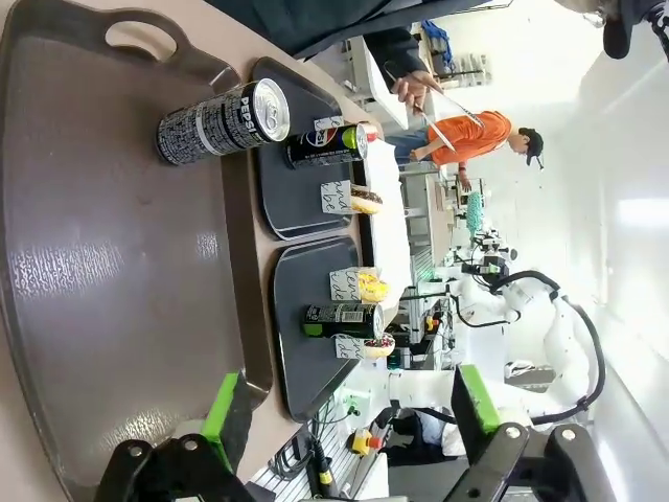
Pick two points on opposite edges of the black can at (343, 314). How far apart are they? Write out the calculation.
Real span: about 4.4 cm
Opposite edges: (343, 303), (343, 334)
Span in the image = 334 - 303 = 31 px
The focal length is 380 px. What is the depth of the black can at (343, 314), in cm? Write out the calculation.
Distance from the camera = focal length * real span / span in the image = 380 * 4.4 / 31 = 53.9 cm
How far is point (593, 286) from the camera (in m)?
3.243
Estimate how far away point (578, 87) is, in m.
2.945
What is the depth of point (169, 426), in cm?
30.2
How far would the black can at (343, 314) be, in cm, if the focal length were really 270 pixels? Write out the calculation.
Distance from the camera = focal length * real span / span in the image = 270 * 4.4 / 31 = 38.3 cm
